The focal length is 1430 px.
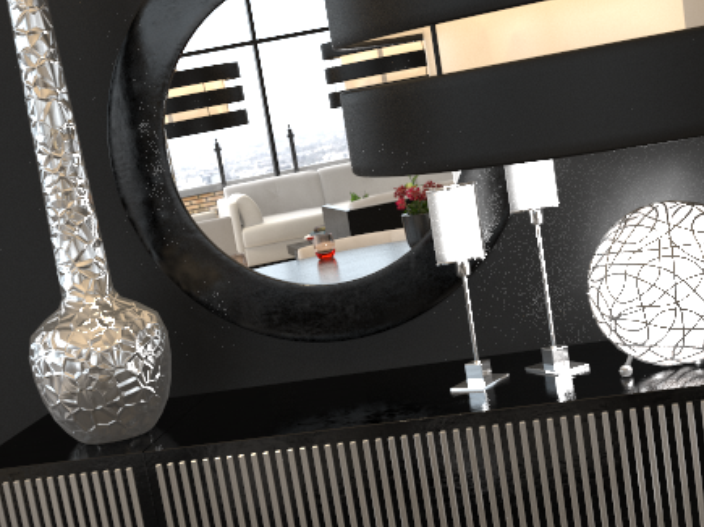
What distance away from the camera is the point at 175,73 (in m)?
3.69

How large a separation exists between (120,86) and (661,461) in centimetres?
166

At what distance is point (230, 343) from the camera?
3.79 m

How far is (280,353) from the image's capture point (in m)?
3.76

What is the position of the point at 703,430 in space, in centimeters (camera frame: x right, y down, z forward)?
(73, 35, 302)

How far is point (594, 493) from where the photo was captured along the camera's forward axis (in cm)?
307

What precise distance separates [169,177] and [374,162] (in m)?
2.69

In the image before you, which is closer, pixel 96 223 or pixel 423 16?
pixel 423 16

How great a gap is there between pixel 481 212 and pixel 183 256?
0.78 meters

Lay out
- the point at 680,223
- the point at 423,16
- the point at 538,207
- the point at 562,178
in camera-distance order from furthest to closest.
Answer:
the point at 562,178, the point at 538,207, the point at 680,223, the point at 423,16

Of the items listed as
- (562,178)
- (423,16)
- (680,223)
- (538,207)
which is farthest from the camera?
(562,178)

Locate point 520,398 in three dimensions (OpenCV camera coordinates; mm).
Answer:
(367, 297, 3149)

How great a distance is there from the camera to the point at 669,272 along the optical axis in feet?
9.87

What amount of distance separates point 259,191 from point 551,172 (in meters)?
0.79

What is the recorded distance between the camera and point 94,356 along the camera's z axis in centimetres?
329

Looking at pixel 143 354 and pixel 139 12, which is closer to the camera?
pixel 143 354

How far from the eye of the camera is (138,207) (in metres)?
3.74

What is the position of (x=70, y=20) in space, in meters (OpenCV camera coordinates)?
(-0.73, -0.62, 3.73)

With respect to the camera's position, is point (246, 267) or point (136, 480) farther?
point (246, 267)

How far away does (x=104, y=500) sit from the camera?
327 cm

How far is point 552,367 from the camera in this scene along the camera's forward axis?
11.1 ft

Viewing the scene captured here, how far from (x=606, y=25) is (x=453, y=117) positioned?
12cm

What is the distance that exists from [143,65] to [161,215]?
1.25 ft
